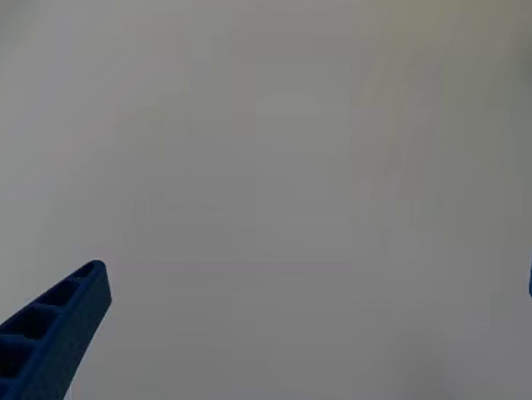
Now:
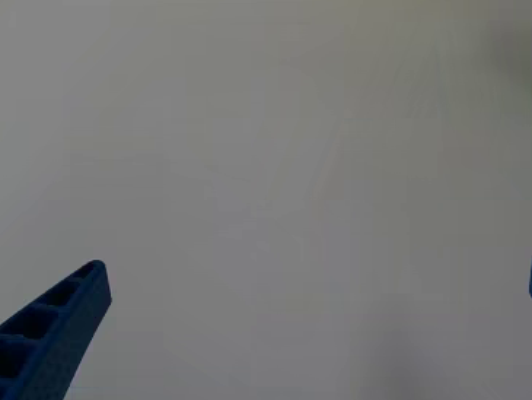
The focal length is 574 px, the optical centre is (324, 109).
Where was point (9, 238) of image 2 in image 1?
[82, 195]
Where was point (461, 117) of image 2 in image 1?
[490, 121]
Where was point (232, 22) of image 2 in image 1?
[284, 18]
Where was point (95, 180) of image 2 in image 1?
[157, 151]
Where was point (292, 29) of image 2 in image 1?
[339, 28]
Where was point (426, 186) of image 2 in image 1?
[453, 180]
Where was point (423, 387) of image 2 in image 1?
[436, 352]
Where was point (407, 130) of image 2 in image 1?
[439, 129]
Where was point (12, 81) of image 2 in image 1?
[84, 57]
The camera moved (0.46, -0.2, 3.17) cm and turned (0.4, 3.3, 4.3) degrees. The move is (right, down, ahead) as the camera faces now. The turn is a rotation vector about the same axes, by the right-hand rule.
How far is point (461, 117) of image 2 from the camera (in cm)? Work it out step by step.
In image 1: (490, 121)
Lens distortion: small
Without the rotation = (490, 121) rotated by (-0.4, -3.3, -4.3) degrees = (455, 114)
Shift in x = 455 - 461 = -6 px, too small to triangulate
Estimated depth: about 33.4 cm
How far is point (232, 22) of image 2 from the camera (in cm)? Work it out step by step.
In image 1: (284, 18)
Lens distortion: small
Without the rotation = (284, 18) rotated by (-0.4, -3.3, -4.3) degrees = (244, 26)
Shift in x = 244 - 232 = 12 px
Pixels from centre = 244 - 324 = -80 px
Depth = (focal length * move right - pixels from centre * move ahead) / shift = (574 * 0.46 - (-80) * 3.17) / 12 = (264.04 - (-253.6)) / 12 = 517.64 / 12 = 43.1 cm
